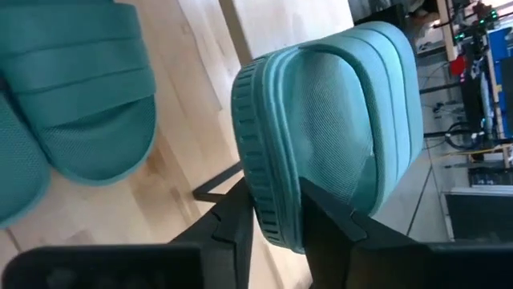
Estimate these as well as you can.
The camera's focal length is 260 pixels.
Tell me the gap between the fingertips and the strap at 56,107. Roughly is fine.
17 cm
